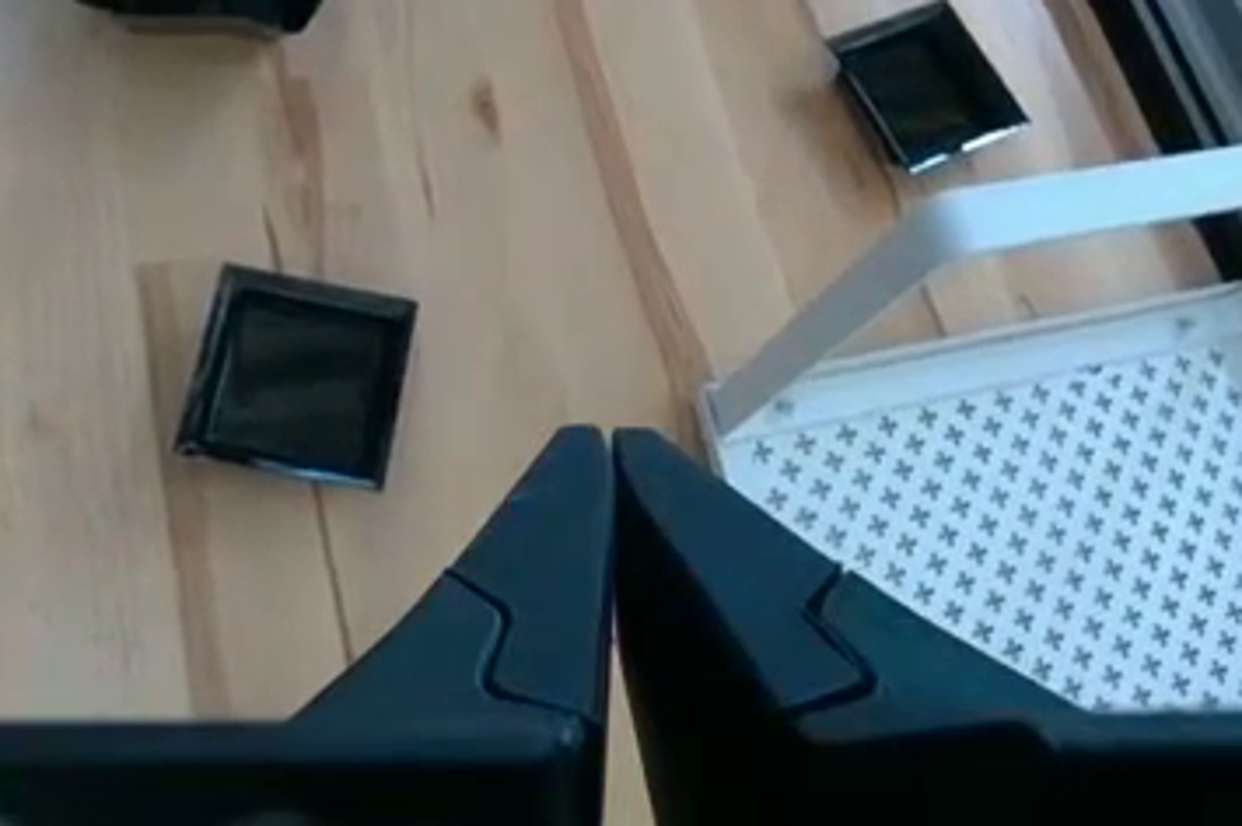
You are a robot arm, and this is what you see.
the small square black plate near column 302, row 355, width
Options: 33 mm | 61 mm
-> 61 mm
